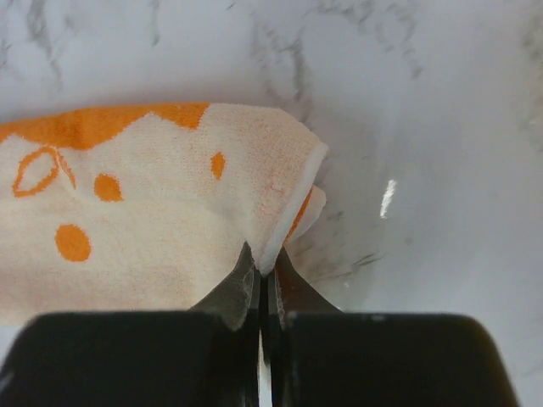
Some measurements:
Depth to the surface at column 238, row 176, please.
12.5 cm

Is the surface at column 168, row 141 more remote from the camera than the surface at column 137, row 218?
Nope

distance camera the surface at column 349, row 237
17.0 cm

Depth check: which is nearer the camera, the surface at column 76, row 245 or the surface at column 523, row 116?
The surface at column 523, row 116

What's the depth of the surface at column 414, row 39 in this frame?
14.0 cm

